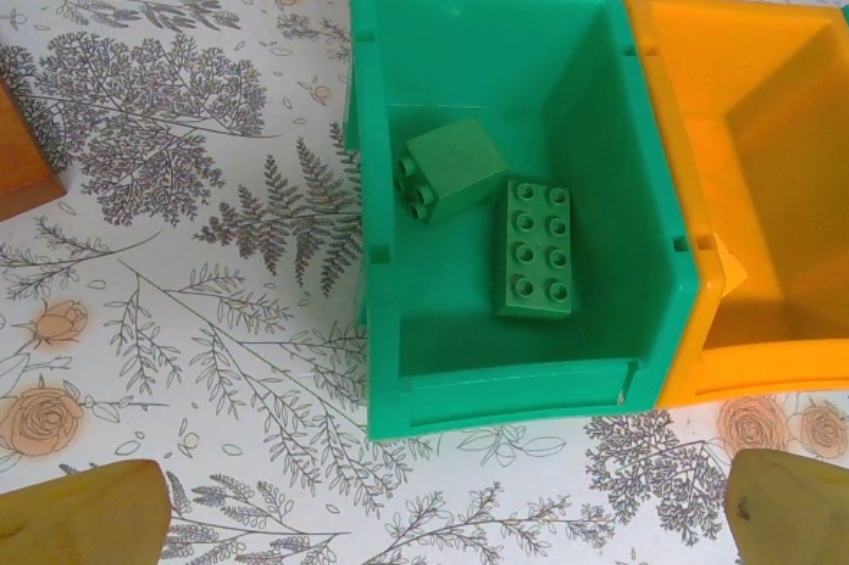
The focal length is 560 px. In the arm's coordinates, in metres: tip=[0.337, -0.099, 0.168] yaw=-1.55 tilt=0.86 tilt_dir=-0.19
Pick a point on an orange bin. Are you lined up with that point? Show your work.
Orange bin: at (776, 148)
Going straight down, the gripper lands at: (362, 495)
Error right in the picture ≈ 0.219 m
Error up in the picture ≈ 0.175 m
Picture right, in the arm's axes = (cos(yaw), sin(yaw)) = (cos(-1.55), sin(-1.55)) = (0.021, -1.000)
Picture up, in the arm's axes = (-sin(yaw), cos(yaw)) = (1.000, 0.021)
Move = error right × picture right + error up × picture up = 0.219 × (0.021, -1.000) + 0.175 × (1.000, 0.021) = (0.180, -0.215) m
Target = tip + move = (0.337, -0.099) + (0.180, -0.215) = (0.517, -0.314) m
Distance to move = √(0.180² + (-0.215)²) = 0.280 m
Lined up (within 0.02 m)? 0.280 ≥ 0.02, so no
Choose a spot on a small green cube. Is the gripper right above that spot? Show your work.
Small green cube: at (455, 167)
Going straight down, the gripper lands at: (362, 495)
Error right in the picture ≈ 0.034 m
Error up in the picture ≈ 0.138 m
Picture right, in the arm's axes = (cos(yaw), sin(yaw)) = (cos(-1.55), sin(-1.55)) = (0.021, -1.000)
Picture up, in the arm's axes = (-sin(yaw), cos(yaw)) = (1.000, 0.021)
Move = error right × picture right + error up × picture up = 0.034 × (0.021, -1.000) + 0.138 × (1.000, 0.021) = (0.139, -0.031) m
Target = tip + move = (0.337, -0.099) + (0.139, -0.031) = (0.476, -0.130) m
Distance to move = √(0.139² + (-0.031)²) = 0.142 m
Lined up (within 0.02 m)? 0.142 ≥ 0.02, so no
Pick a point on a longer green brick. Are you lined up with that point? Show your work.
Longer green brick: at (534, 250)
Going straight down, the gripper lands at: (362, 495)
Error right in the picture ≈ 0.073 m
Error up in the picture ≈ 0.106 m
Picture right, in the arm's axes = (cos(yaw), sin(yaw)) = (cos(-1.55), sin(-1.55)) = (0.021, -1.000)
Picture up, in the arm's axes = (-sin(yaw), cos(yaw)) = (1.000, 0.021)
Move = error right × picture right + error up × picture up = 0.073 × (0.021, -1.000) + 0.106 × (1.000, 0.021) = (0.108, -0.071) m
Target = tip + move = (0.337, -0.099) + (0.108, -0.071) = (0.445, -0.170) m
Distance to move = √(0.108² + (-0.071)²) = 0.129 m
Lined up (within 0.02 m)? 0.129 ≥ 0.02, so no
